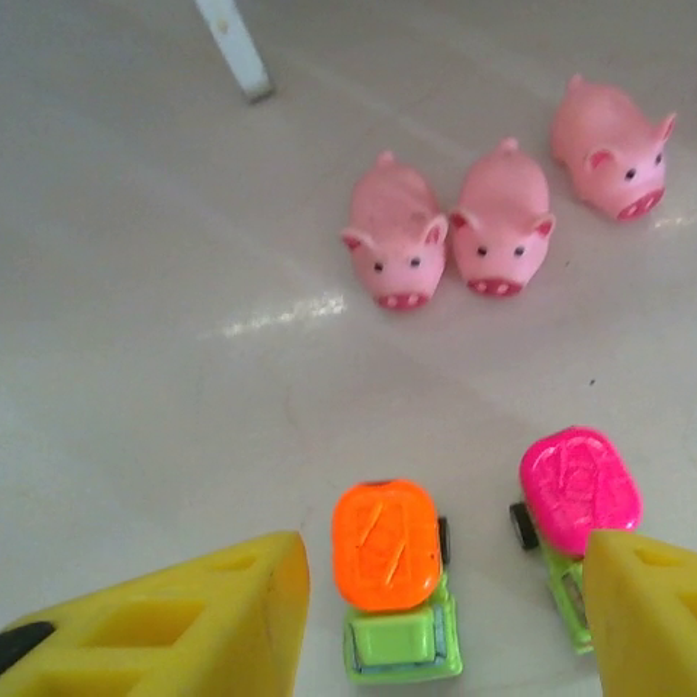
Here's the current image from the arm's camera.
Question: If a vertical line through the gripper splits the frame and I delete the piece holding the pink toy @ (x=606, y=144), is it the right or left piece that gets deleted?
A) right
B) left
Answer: A

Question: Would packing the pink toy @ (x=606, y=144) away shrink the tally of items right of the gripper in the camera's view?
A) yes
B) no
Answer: A

